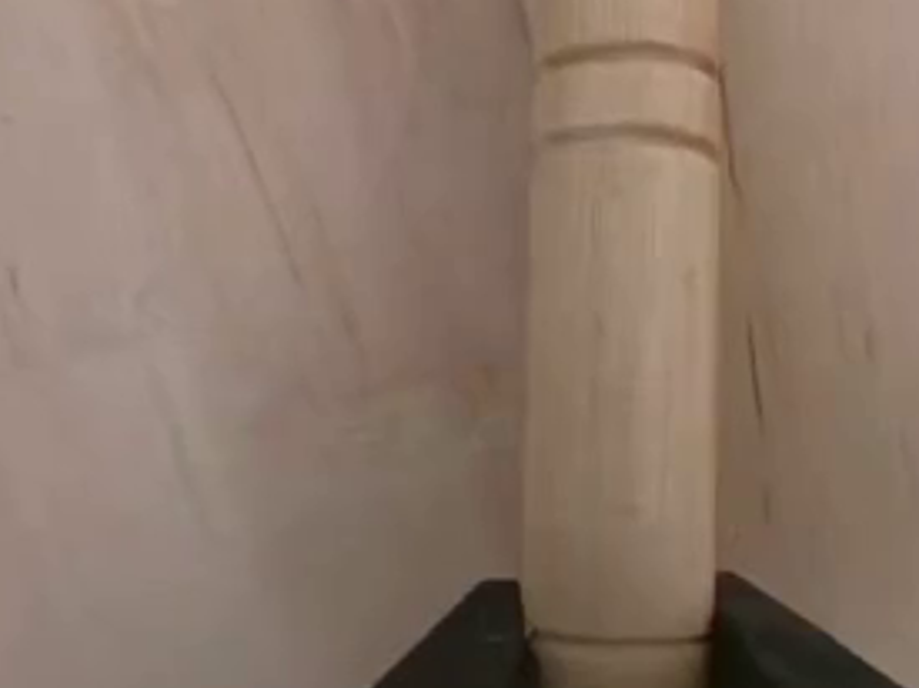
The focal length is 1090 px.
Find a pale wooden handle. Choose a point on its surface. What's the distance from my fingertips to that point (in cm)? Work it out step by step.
Where the fingertips would meet: at (610, 621), depth ≈ 10.9 cm
Pale wooden handle: at (629, 98), depth ≈ 9.6 cm
Forward = object depth - fingertip depth = 9.6 - 10.9 = -1.3 cm
Right of the fingertips ≈ 0.0 cm
Down from the fingertips ≈ -4.8 cm
Total distance = sqrt(forward^2 + right^2 + down^2) = sqrt((-1.3)^2 + 0.0^2 + (-4.8)^2) = 5.0 cm
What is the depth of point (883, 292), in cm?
11.3
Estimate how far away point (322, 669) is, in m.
0.129
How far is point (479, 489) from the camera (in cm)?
12.3
